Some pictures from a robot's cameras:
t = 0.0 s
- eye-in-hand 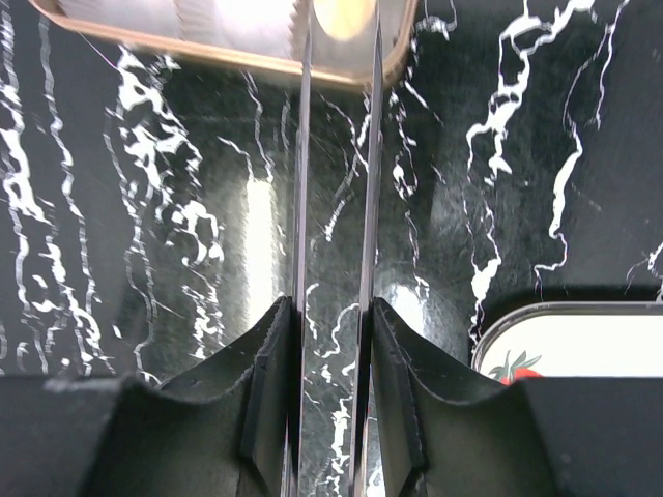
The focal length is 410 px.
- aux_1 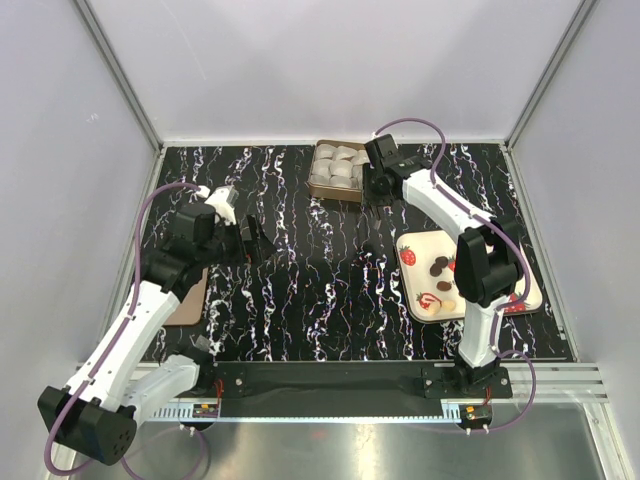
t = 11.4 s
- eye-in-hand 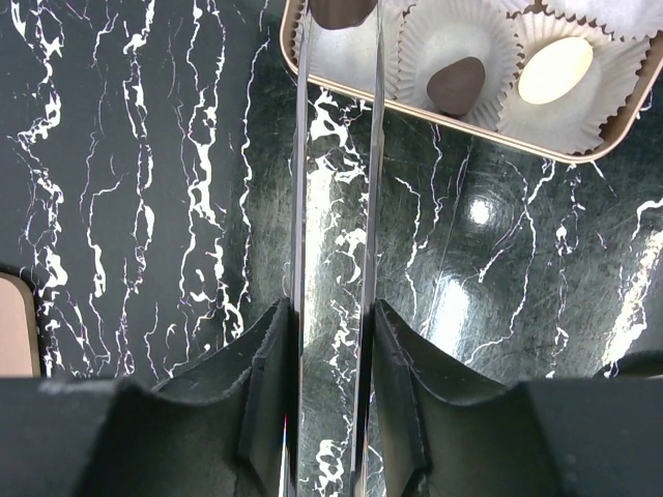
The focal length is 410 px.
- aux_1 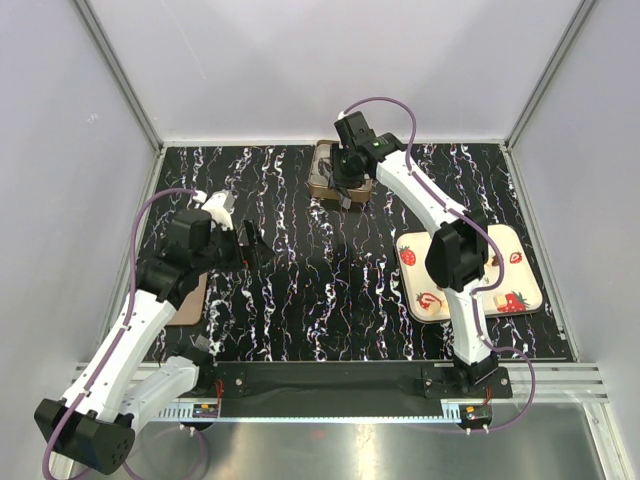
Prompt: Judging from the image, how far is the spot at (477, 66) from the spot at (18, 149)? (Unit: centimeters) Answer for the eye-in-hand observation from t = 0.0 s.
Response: Around 30.3 cm, point to point.

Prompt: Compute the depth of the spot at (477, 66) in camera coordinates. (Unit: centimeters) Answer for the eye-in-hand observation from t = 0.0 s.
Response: Looks like 22.0 cm.

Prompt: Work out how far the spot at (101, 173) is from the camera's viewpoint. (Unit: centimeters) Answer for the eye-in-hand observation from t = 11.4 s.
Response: Roughly 34.8 cm.

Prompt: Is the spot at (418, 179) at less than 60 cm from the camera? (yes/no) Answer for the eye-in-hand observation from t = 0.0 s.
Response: Yes.

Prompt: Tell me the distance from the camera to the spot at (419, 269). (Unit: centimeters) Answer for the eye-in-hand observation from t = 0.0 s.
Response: 25.6 cm or so.

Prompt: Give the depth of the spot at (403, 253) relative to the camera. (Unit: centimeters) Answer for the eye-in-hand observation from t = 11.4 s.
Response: 29.2 cm from the camera.

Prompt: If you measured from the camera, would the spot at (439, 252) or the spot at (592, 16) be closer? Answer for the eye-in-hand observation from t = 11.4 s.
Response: I'd say the spot at (592, 16).

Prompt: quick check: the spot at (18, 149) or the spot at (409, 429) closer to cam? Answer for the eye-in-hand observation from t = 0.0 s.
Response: It's the spot at (409, 429).

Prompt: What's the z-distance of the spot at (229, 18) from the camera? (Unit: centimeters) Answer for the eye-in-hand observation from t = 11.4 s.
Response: Somewhere near 28.4 cm.

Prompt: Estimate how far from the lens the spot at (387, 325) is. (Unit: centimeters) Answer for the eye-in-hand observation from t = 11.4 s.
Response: Its depth is about 11.0 cm.

